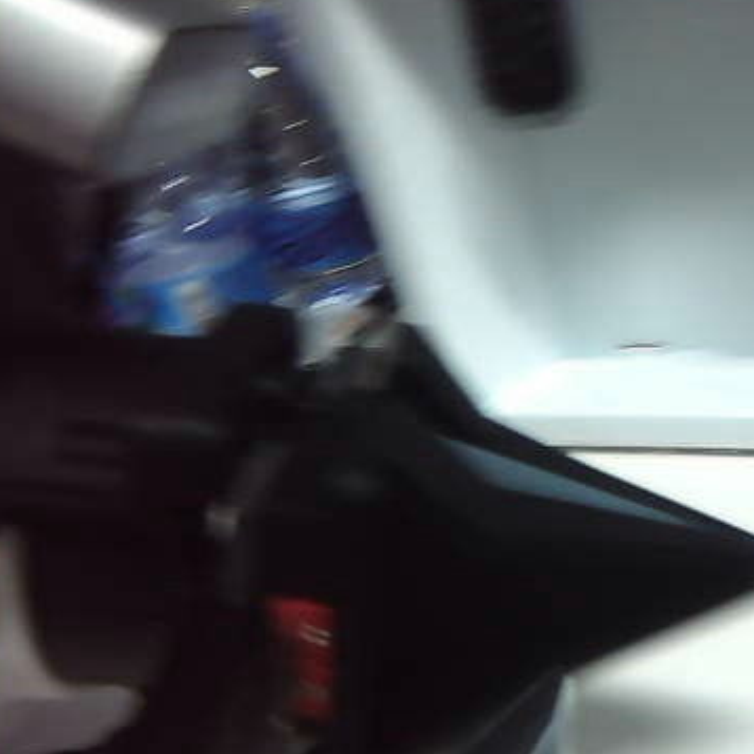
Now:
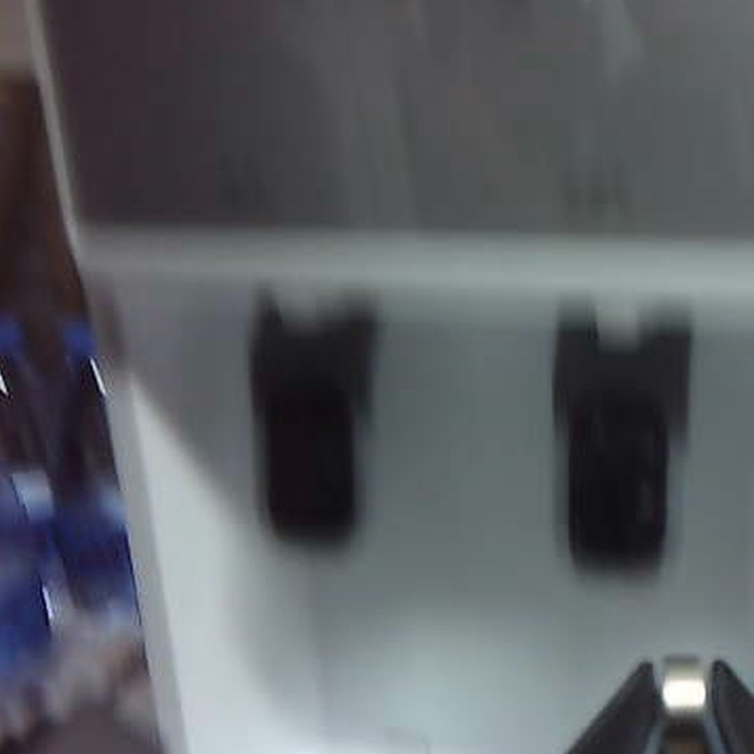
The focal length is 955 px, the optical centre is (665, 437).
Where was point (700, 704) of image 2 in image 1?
on the gripper
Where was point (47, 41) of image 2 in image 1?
out of view
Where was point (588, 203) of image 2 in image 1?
out of view
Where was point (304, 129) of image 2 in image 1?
out of view
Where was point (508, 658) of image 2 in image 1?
out of view
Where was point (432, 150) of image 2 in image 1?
out of view
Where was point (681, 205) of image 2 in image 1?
out of view
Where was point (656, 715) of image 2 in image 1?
on the gripper
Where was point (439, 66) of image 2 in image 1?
out of view
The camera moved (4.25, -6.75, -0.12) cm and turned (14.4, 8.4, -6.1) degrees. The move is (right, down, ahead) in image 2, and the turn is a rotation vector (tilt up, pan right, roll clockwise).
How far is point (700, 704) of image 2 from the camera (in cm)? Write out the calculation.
Match in image 1: it moves with the camera, so can't triangulate
Depth by eye ≈ 9.1 cm
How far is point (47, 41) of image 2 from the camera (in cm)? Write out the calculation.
Match in image 1: out of view, so can't triangulate
Depth by eye ≈ 25.2 cm
